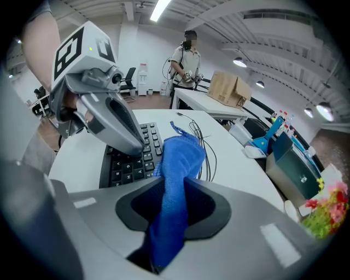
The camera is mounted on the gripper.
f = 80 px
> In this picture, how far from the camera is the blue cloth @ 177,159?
around 10.7 cm
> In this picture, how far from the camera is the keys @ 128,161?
around 13.2 cm
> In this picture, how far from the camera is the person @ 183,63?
around 98.2 cm
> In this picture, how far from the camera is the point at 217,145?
around 24.4 cm
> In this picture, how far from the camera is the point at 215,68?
around 269.5 cm
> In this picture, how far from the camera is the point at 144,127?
around 20.3 cm
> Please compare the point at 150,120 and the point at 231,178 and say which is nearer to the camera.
the point at 231,178
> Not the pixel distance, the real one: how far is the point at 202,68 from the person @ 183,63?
around 255.2 cm
